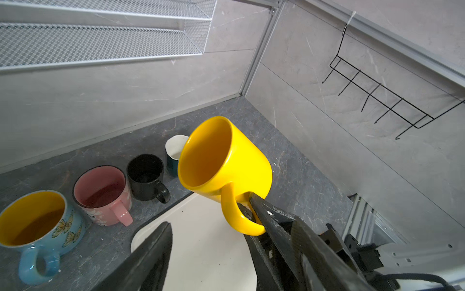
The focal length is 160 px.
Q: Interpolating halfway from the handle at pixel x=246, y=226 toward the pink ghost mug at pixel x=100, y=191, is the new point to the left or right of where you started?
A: Left
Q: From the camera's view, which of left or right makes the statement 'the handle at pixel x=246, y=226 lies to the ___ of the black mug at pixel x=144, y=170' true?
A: Right
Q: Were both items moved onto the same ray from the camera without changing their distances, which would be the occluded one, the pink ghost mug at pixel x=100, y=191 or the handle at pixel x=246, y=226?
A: The pink ghost mug
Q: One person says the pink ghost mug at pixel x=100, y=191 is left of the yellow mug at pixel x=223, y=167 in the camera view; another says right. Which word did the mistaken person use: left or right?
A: Right
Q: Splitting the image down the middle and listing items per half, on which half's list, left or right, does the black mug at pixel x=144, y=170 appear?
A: Left
